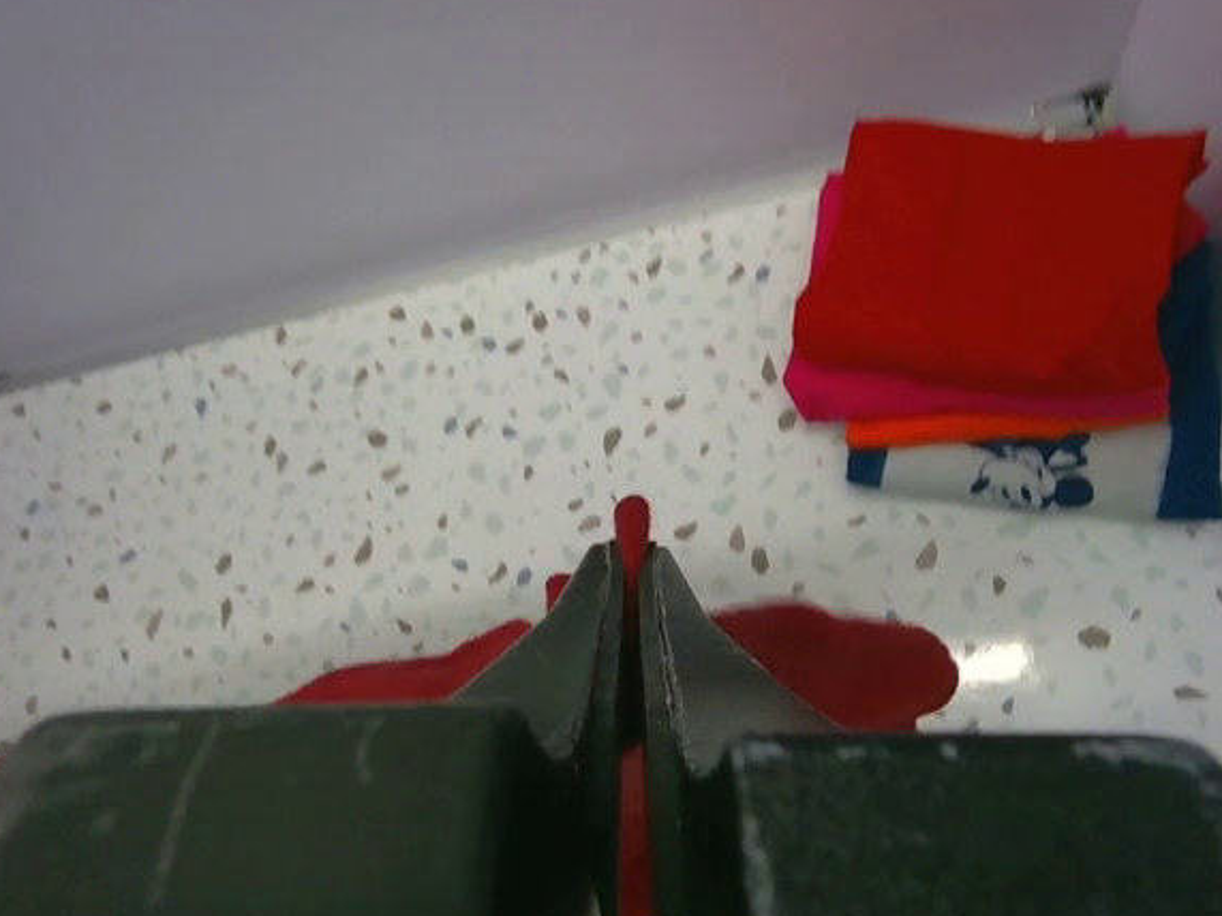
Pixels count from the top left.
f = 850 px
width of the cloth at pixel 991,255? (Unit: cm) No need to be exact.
It's about 21 centimeters across.

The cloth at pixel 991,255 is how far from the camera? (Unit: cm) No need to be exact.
Roughly 52 centimeters from the viewpoint.

